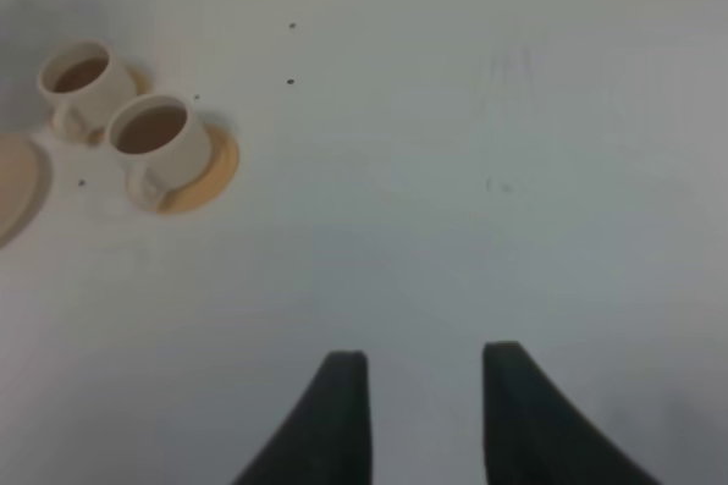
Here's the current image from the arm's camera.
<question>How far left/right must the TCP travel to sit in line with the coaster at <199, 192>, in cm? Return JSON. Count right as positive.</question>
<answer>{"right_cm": -12.6}</answer>
